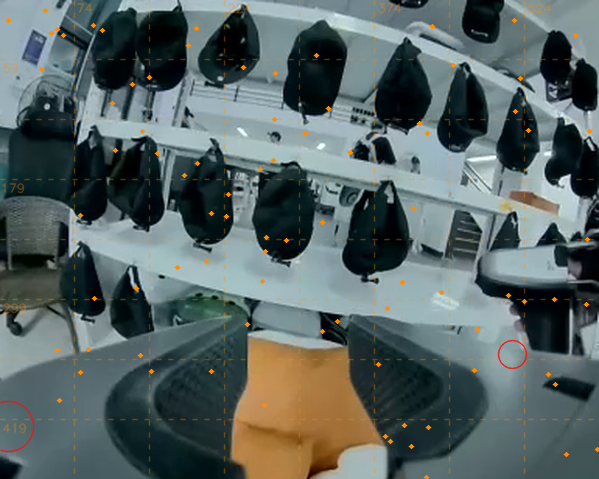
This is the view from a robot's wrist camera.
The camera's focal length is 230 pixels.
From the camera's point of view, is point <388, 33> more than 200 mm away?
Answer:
Yep
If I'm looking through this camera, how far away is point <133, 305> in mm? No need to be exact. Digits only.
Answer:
611
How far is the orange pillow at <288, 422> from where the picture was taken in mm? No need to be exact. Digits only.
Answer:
520
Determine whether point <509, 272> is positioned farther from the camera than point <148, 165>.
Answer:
Nope
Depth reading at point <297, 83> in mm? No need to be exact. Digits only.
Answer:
508
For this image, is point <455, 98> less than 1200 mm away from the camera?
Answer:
Yep
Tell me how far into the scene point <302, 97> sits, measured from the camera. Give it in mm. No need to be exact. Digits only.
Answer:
532
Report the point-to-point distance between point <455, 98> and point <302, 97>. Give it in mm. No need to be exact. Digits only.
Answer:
435
